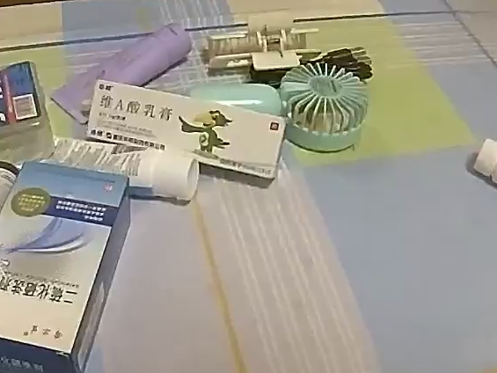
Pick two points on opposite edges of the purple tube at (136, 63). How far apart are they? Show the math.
Physical size ~ 11.1 cm
Endpoints: (63, 109), (186, 33)
Apparent size = sqrt((186 - 63)**2 + (109 - 33)**2) = 145 px
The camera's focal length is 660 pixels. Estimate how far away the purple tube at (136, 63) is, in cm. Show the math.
Distance from the camera = focal length * physical size / apparent size = 660 * 11.1 / 145 = 50.5 cm
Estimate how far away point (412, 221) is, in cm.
40.6
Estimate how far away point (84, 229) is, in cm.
34.6
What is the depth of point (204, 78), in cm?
50.0
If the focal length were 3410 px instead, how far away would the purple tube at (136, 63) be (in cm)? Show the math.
Distance from the camera = focal length * physical size / apparent size = 3410 * 11.1 / 145 = 261.0 cm
